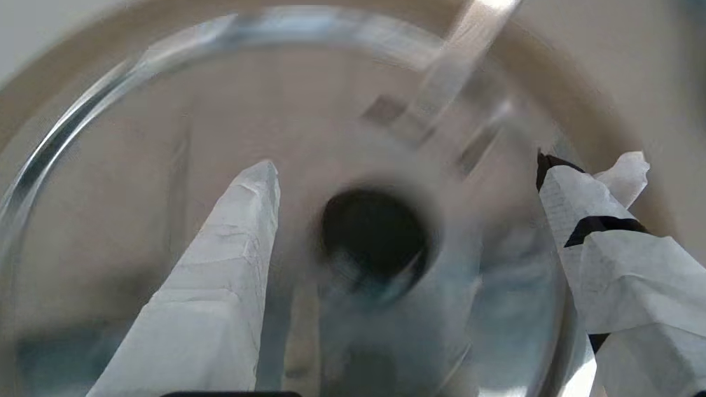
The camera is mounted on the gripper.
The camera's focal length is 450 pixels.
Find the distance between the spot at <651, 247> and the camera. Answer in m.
~0.08 m

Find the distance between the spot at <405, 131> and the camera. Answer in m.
~0.21 m

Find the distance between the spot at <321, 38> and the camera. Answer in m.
~0.22 m

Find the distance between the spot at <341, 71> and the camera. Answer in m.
~0.21 m

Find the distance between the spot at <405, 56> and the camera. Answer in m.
~0.21 m

